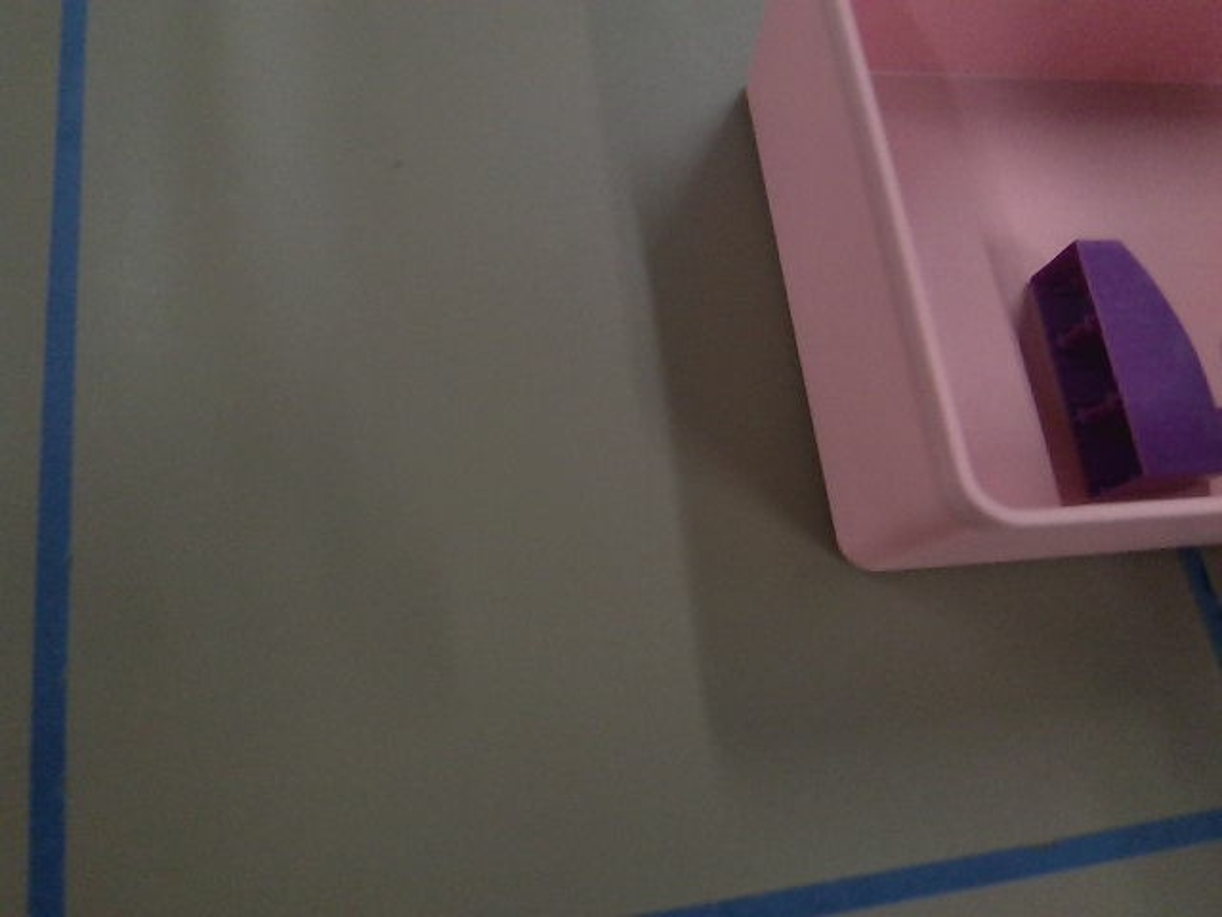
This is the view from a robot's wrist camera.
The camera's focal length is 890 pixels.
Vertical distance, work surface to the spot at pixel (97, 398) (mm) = 0
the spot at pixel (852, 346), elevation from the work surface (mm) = 57
